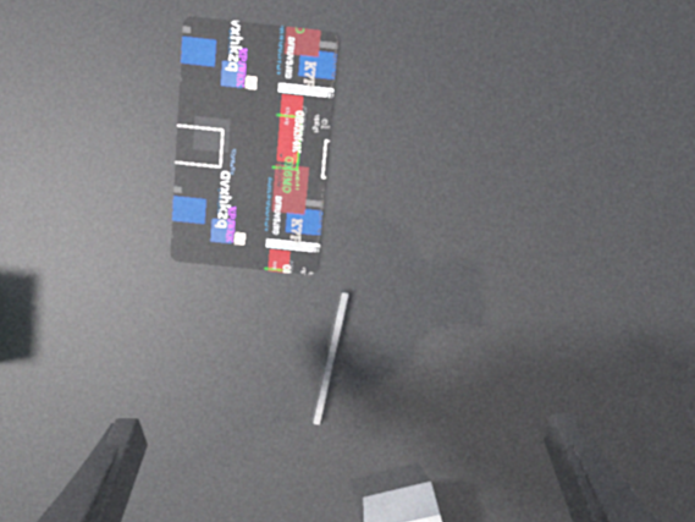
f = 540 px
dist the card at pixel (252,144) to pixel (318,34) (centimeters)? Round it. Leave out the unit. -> 4
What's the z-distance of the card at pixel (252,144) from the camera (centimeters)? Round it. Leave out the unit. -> 20
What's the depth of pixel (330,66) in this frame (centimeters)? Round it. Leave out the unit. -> 19
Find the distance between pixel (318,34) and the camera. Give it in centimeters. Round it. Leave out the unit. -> 19
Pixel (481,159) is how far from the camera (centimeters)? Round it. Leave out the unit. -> 20
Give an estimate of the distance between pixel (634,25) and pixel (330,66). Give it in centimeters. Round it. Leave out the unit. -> 11
